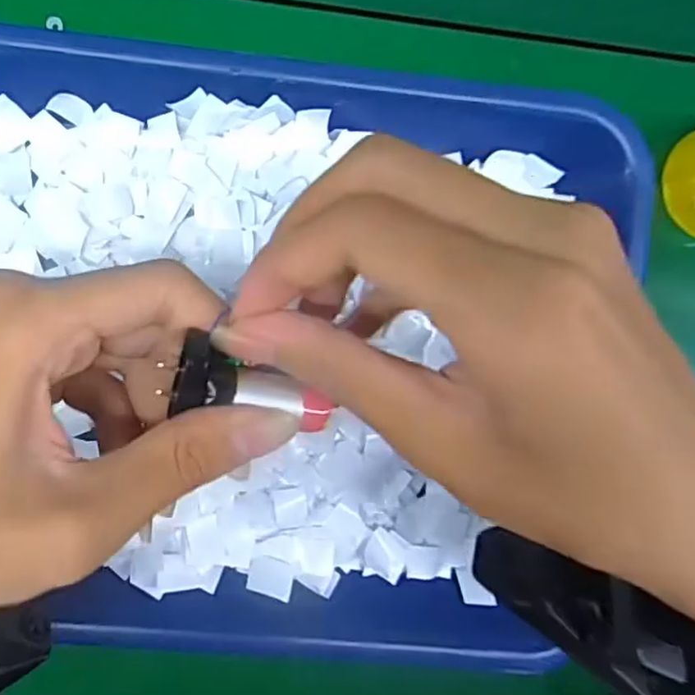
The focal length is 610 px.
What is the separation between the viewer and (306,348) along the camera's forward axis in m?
0.160

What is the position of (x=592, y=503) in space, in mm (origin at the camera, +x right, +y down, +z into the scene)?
(52, 34, 153)

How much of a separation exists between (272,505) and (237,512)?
1.7cm

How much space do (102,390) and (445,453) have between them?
0.103 m

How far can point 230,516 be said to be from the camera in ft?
0.912

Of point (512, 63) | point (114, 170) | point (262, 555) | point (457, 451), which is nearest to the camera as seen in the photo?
point (457, 451)

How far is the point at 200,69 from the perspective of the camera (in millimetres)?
237

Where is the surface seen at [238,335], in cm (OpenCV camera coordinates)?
(-3.0, -0.4, 16.1)

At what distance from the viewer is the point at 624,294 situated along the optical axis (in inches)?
5.47

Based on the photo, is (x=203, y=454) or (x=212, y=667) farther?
(x=212, y=667)

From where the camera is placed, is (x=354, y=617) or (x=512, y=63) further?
(x=512, y=63)

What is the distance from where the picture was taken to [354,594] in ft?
0.964

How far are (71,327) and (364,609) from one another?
0.211 m

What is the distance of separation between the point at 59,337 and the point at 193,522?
0.155 m

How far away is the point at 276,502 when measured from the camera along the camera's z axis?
282mm

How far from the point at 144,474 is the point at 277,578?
15.5 cm

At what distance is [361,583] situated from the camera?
0.297 metres

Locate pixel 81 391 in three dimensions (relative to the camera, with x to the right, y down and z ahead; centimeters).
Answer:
(-8.4, 1.4, 18.0)

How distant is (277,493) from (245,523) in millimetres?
20

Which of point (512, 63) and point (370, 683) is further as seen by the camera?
point (512, 63)

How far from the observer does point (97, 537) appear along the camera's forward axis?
137 millimetres

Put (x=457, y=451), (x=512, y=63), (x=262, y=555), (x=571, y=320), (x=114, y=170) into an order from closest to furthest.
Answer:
(x=571, y=320)
(x=457, y=451)
(x=114, y=170)
(x=262, y=555)
(x=512, y=63)

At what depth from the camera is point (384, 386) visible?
0.158 meters
